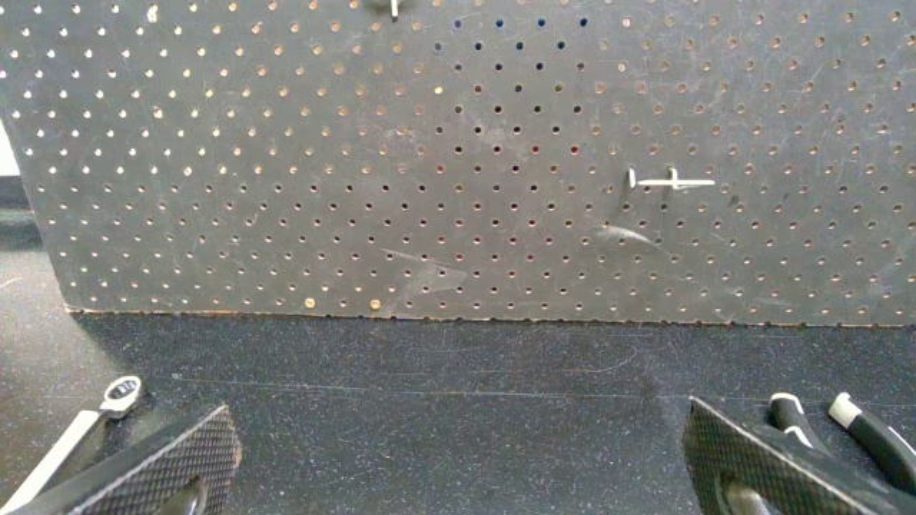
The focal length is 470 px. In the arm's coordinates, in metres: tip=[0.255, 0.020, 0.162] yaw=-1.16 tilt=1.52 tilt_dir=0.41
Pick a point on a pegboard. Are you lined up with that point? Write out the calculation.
Pegboard: pixel (307, 158)
Going straight down, the gripper lands: below the image
Offset right in the image: about -0.116 m
Offset up in the image: about 0.245 m
Image right, in the arm's axes = (cos(yaw), sin(yaw)) = (cos(-1.16), sin(-1.16)) = (0.399, -0.917)
Image up, in the arm's axes = (-sin(yaw), cos(yaw)) = (0.917, 0.399)
Move = offset right * image right + offset up * image up = -0.116 * (0.399, -0.917) + 0.245 * (0.917, 0.399) = (0.178, 0.204) m
Target = tip + move = (0.255, 0.020) + (0.178, 0.204) = (0.433, 0.224) m
Length of the move = sqrt(0.178^2 + 0.204^2) = 0.271 m
Lined up (within 0.02 m)? 0.271 >= 0.02, so no
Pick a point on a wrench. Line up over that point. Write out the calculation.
Wrench: pixel (122, 392)
Going straight down, the gripper lands: below the image
Offset right in the image: about -0.229 m
Offset up in the image: about 0.141 m
Image right, in the arm's axes = (cos(yaw), sin(yaw)) = (cos(-1.16), sin(-1.16)) = (0.399, -0.917)
Image up, in the arm's axes = (-sin(yaw), cos(yaw)) = (0.917, 0.399)
Move = offset right * image right + offset up * image up = -0.229 * (0.399, -0.917) + 0.141 * (0.917, 0.399) = (0.038, 0.266) m
Target = tip + move = (0.255, 0.020) + (0.038, 0.266) = (0.293, 0.286) m
Length of the move = sqrt(0.038^2 + 0.266^2) = 0.269 m
Lined up to begin with (within 0.02 m)? 0.269 >= 0.02, so no
